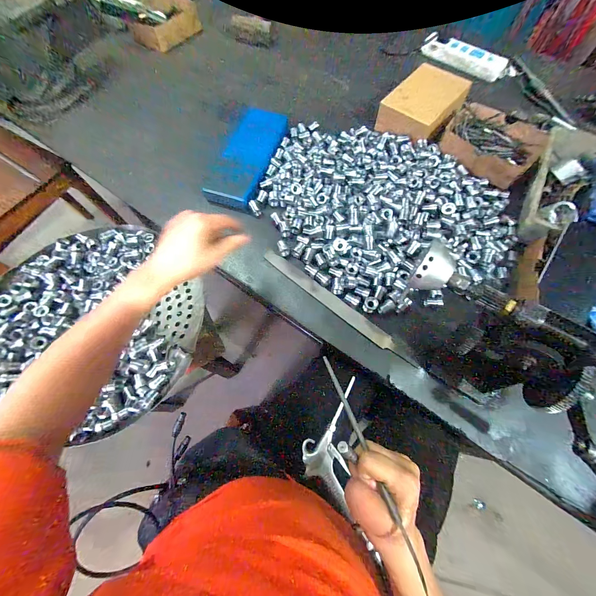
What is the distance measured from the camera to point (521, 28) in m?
0.61

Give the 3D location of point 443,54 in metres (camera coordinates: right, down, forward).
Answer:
(0.374, -0.627, 0.683)

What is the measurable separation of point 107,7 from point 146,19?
0.287 feet

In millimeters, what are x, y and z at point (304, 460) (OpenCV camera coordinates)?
(10, 252, 413)

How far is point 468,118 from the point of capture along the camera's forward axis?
0.56 m

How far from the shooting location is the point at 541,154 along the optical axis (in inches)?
19.63

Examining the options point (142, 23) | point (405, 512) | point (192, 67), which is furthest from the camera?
point (192, 67)

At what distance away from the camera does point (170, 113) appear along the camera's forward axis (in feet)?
2.73

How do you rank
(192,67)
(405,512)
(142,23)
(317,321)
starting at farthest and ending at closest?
1. (192,67)
2. (142,23)
3. (317,321)
4. (405,512)

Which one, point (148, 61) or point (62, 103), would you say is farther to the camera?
point (148, 61)

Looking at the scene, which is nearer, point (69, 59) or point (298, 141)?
point (298, 141)

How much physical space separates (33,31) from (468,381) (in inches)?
42.35

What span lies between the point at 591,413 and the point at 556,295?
0.601 feet

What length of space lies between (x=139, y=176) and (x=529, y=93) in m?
1.09

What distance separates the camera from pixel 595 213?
16.71 inches

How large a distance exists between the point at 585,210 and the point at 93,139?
1.10 meters

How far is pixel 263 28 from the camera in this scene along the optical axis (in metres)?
0.72

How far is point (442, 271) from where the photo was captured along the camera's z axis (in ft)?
0.85

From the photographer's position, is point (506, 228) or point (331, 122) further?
point (331, 122)

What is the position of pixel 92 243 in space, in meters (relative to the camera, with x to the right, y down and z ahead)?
(-0.390, -0.104, 0.505)

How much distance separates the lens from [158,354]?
1.437 feet

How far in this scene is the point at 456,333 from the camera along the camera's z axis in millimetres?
394

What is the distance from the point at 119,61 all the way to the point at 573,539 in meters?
1.70
